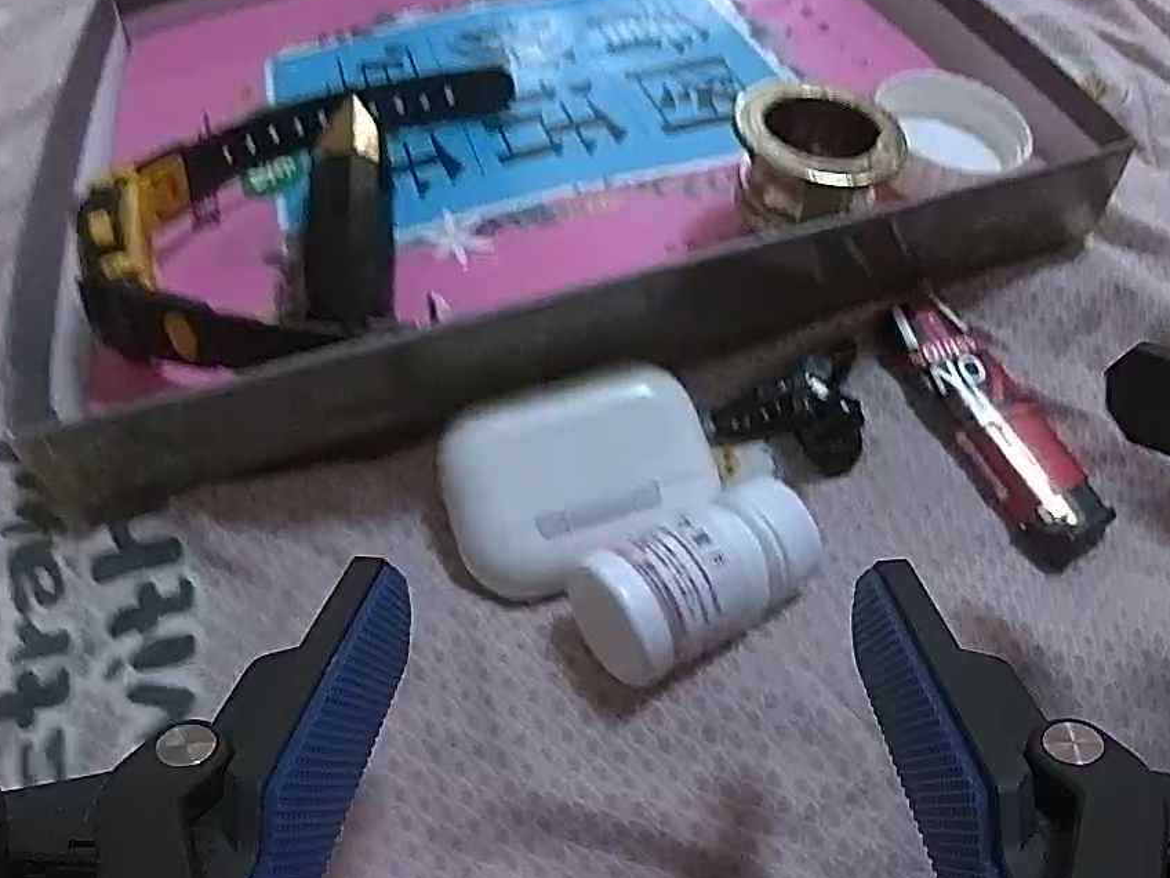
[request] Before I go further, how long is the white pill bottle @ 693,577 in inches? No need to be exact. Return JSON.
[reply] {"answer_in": 2}
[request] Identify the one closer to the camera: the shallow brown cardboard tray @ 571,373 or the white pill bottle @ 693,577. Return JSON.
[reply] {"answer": "white pill bottle"}
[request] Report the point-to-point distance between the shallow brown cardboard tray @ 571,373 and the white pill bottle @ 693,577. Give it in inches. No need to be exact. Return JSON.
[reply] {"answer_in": 2}
